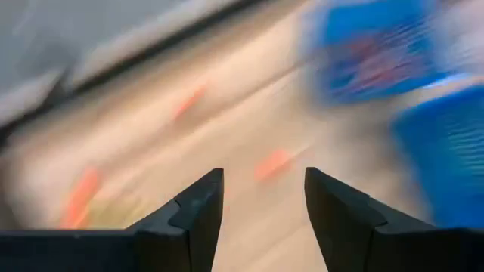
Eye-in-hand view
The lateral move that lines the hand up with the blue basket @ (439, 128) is 22.9 cm to the right.
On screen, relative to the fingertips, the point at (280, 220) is lower.
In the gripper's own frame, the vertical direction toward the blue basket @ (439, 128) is down.
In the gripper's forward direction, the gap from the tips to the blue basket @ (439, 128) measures 18.6 cm.
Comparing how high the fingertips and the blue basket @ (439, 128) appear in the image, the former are lower.
